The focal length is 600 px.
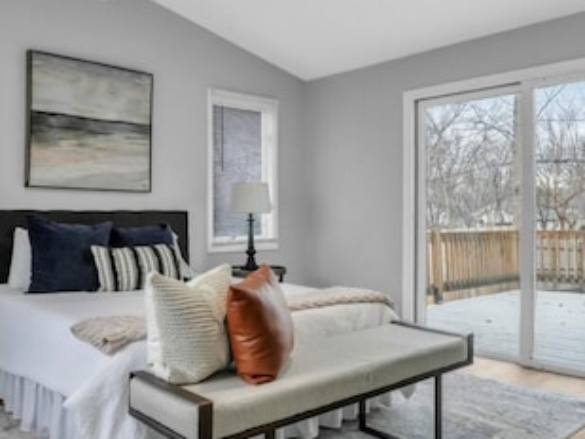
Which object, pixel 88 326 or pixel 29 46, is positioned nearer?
pixel 88 326

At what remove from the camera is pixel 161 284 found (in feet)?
7.45

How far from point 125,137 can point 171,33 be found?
3.34ft

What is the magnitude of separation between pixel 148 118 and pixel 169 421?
3186 mm

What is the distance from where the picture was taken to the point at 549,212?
4.25 m

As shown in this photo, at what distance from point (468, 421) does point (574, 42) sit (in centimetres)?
266

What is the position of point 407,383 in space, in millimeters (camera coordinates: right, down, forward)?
(520, 729, 2697)

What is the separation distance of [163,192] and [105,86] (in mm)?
963

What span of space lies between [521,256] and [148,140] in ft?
9.93

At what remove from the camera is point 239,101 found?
550cm

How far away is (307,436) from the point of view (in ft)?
9.66

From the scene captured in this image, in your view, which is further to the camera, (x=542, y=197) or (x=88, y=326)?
(x=542, y=197)

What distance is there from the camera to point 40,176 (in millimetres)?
4270

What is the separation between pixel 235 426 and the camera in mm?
2065

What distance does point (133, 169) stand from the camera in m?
4.73

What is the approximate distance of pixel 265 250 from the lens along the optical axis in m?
5.74

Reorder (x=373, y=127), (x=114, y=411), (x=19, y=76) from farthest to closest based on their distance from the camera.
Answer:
(x=373, y=127) > (x=19, y=76) > (x=114, y=411)

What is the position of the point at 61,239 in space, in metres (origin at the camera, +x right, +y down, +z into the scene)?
(-1.48, 0.12, 3.87)

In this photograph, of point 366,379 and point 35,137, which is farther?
point 35,137

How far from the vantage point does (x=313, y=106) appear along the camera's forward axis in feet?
19.7

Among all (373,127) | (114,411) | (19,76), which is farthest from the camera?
(373,127)

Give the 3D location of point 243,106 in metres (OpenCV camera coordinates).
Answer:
(-0.46, -1.07, 5.56)

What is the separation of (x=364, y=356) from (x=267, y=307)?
579 millimetres
